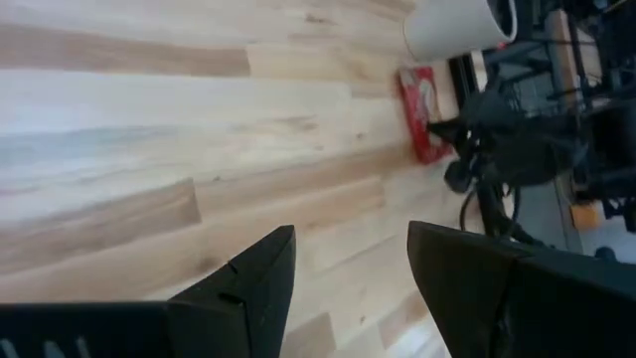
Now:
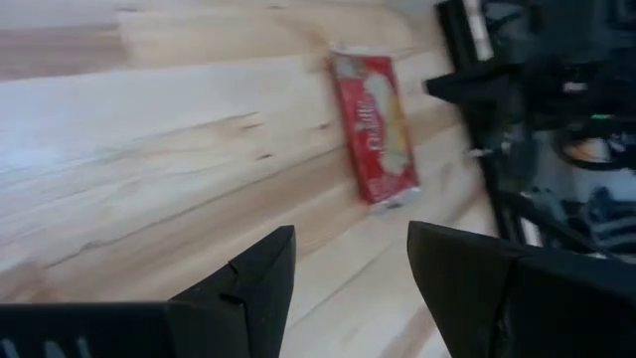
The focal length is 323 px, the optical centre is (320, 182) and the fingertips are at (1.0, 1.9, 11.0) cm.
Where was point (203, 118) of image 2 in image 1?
[287, 113]
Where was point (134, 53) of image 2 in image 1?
[251, 68]
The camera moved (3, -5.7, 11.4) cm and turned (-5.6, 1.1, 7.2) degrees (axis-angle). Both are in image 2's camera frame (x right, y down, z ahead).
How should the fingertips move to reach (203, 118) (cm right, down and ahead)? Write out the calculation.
Same point in image 1: (287, 113)
Lens distortion: small
With the camera's turn undone = (287, 113) rotated by (5.6, -1.1, -7.2) degrees = (269, 84)
Disparity in x = 269 - 203 = 66 px
Pixels from centre = 269 - 320 = -51 px
Depth = (focal length * move right - pixels from centre * move ahead) / disparity = (323 * 3 - (-51) * 11.4) / 66 = (969 - (-581.4)) / 66 = 1550.4 / 66 = 23.5 cm
Right of the camera = (x - centre x) * depth / focal length = (203 - 320) * 23.5 / 323 = -8.5 cm
Down from the camera = (y - centre y) * depth / focal length = (118 - 182) * 23.5 / 323 = -4.7 cm
Offset = (right, down, depth) - fingertips = (-8.5, -4.7, 23.5) - (1.0, 1.9, 11.0) = (-9.5, -6.6, 12.5) cm
Would closing now pinch that exact spot? no
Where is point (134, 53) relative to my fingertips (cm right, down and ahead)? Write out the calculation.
Same point in image 1: (251, 68)
Lens distortion: small
With the camera's turn undone = (251, 68) rotated by (5.6, -1.1, -7.2) degrees = (225, 41)
Disparity in x = 225 - 134 = 91 px
Pixels from centre = 225 - 320 = -95 px
Depth = (focal length * move right - pixels from centre * move ahead) / disparity = (323 * 3 - (-95) * 11.4) / 91 = (969 - (-1083)) / 91 = 2052 / 91 = 22.5 cm
Right of the camera: about -13.1 cm
Down from the camera: about -9.1 cm
Offset = (right, down, depth) - fingertips = (-13.1, -9.1, 22.5) - (1.0, 1.9, 11.0) = (-14.1, -11.0, 11.5) cm
Would closing now pinch that exact spot? no
